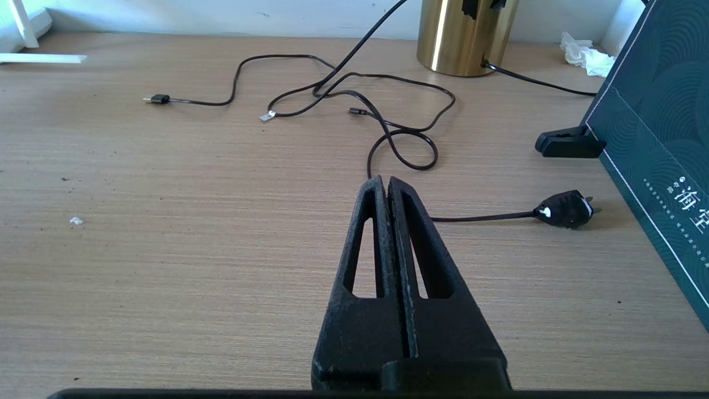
the spot at pixel (661,308) camera range:
259 millimetres
distance from the spot at pixel (591,166) to the spot at pixel (121,243):
447 millimetres
nearer the camera, the spot at pixel (121,243) or the spot at pixel (591,166):
the spot at pixel (121,243)
measured depth of the spot at pixel (30,377):
219 millimetres
the spot at pixel (35,60) camera distance:
457 millimetres
range the spot at pixel (201,116) to the spot at pixel (661,308):
465 millimetres
the spot at pixel (183,143) camera range:
376 millimetres
